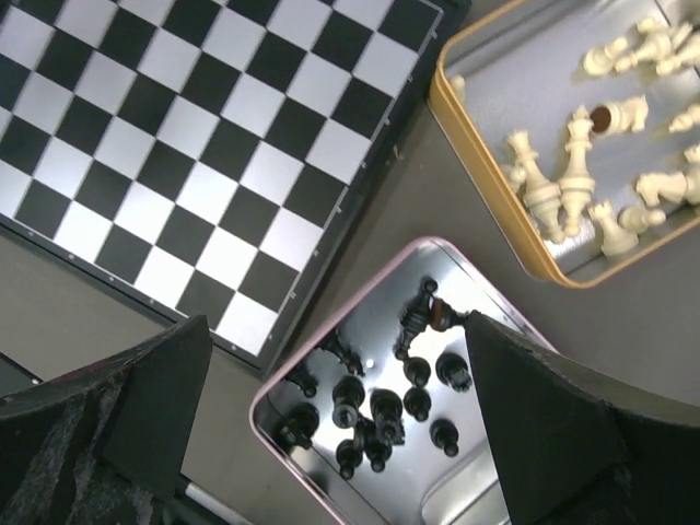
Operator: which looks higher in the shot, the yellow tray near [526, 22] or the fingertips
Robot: the yellow tray near [526, 22]
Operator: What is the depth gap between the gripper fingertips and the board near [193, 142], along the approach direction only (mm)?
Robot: 191
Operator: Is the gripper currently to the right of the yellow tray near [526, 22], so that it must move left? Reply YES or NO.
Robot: NO
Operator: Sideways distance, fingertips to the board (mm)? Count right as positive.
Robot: -111
